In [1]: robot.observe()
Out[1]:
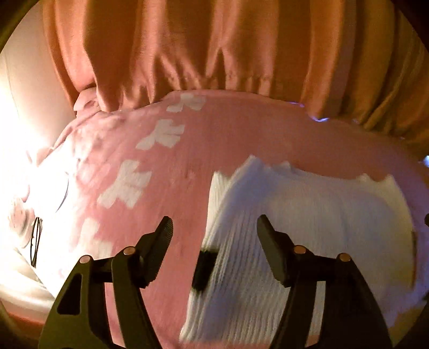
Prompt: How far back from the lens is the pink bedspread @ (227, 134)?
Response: 35.8 centimeters.

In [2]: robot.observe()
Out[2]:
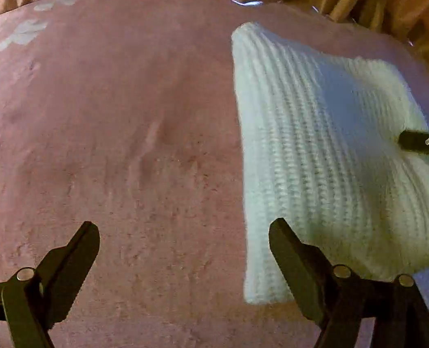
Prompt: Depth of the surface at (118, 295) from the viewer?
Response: 15.9 centimeters.

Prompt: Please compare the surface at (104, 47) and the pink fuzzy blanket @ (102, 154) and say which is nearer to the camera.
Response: The pink fuzzy blanket @ (102, 154).

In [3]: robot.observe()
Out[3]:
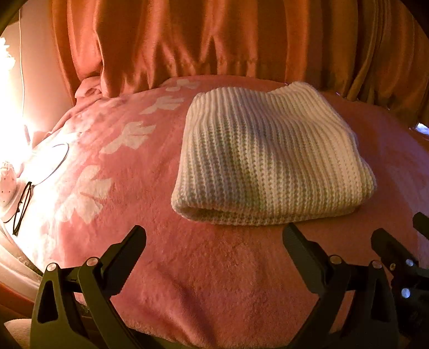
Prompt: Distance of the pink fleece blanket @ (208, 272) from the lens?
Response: 13.3 centimeters.

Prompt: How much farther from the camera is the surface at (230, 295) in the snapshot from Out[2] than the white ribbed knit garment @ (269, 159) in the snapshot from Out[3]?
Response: 2.8 centimeters.

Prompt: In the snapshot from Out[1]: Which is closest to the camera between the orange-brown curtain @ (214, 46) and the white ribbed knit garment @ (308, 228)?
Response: The white ribbed knit garment.

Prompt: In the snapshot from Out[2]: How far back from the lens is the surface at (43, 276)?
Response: 6.4 centimeters.

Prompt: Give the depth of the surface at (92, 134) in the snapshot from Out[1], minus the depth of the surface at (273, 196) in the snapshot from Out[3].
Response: 24.4 centimeters.

